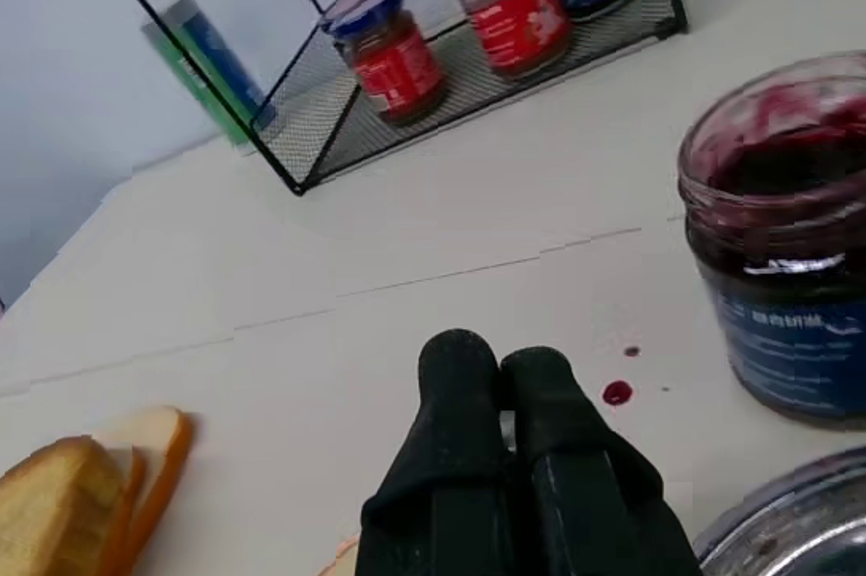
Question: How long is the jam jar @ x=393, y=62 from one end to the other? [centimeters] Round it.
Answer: 9 centimeters

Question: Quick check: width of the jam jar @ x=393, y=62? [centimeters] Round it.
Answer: 5 centimeters

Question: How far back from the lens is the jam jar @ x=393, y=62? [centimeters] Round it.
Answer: 43 centimeters

